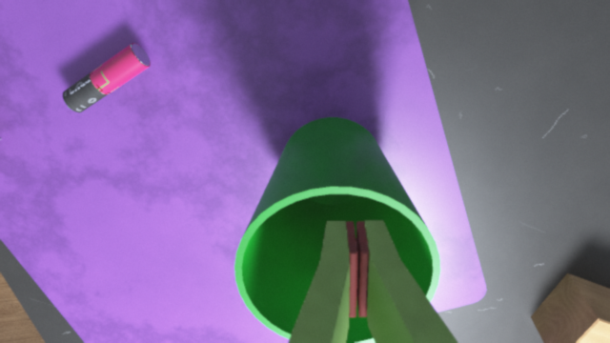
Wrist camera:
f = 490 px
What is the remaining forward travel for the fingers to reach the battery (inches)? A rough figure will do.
about 5 inches
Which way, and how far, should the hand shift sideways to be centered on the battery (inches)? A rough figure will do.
left 5 inches
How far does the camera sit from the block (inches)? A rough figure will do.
about 12 inches
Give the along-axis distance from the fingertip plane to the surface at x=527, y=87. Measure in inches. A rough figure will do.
about 6 inches
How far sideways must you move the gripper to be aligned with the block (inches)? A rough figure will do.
right 6 inches
